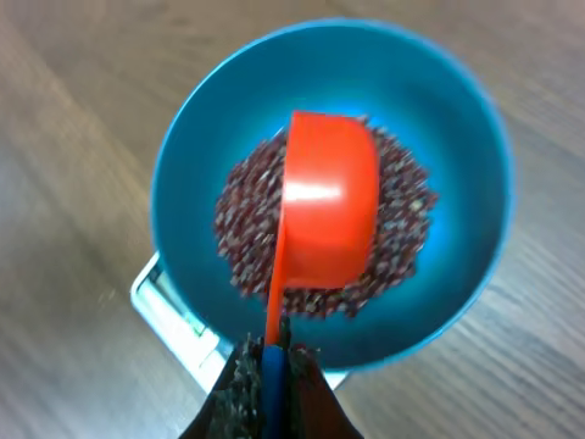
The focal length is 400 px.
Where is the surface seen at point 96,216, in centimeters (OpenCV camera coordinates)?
(-16.5, -0.3, 32.8)

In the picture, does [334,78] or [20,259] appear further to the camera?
[20,259]

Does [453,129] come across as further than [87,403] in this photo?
No

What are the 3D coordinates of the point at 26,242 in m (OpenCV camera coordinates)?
(-0.234, 0.020, 0.340)

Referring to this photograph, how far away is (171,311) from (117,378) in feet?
0.243

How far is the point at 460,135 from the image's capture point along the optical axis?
19.7 cm

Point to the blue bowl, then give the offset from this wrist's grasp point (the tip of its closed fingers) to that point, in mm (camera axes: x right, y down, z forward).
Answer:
[469, 134], offset (87, -75, 94)

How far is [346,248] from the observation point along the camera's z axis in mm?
152

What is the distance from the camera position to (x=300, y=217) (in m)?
0.146

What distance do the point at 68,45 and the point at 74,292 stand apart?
237mm

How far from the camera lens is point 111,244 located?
31.9cm

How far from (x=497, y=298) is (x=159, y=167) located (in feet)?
0.714

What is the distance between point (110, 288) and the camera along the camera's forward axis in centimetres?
31.2

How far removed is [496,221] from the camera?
0.168 metres

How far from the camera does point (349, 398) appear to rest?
25.8 cm

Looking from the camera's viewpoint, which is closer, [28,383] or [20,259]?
[28,383]

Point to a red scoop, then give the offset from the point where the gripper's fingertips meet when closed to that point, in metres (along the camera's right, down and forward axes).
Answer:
(326, 201), offset (0.015, -0.041, 0.052)

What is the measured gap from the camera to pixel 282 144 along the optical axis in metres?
0.245

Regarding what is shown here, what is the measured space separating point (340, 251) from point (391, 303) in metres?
0.082
